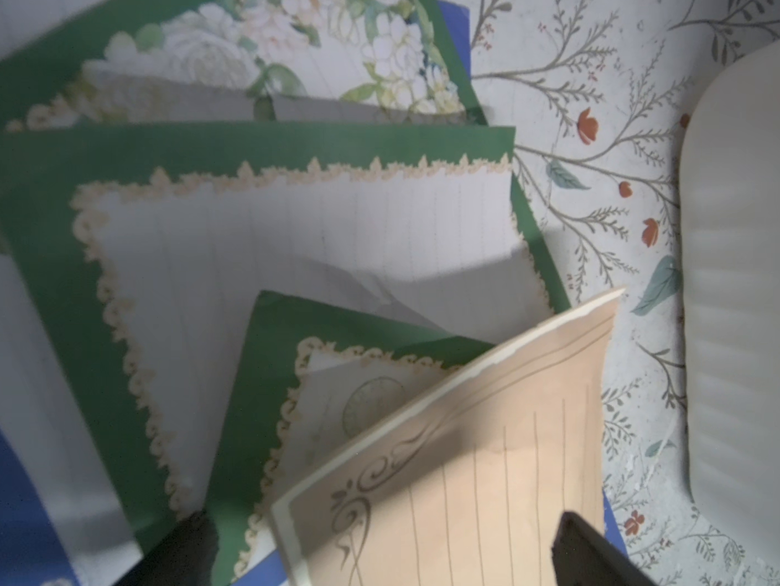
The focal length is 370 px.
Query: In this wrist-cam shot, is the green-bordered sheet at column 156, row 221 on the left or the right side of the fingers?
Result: To line up with the green-bordered sheet at column 156, row 221, the gripper must shift left.
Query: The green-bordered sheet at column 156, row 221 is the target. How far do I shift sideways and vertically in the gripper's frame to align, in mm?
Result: The sideways and vertical offset from the gripper's axis to the green-bordered sheet at column 156, row 221 is 45 mm to the left and 71 mm up.
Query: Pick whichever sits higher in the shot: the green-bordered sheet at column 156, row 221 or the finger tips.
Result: In the shot, the green-bordered sheet at column 156, row 221 appears higher than the finger tips.
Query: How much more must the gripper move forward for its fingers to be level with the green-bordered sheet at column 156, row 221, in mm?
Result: Along the tool axis, the green-bordered sheet at column 156, row 221 sits beyond the tool tip by 12 mm.
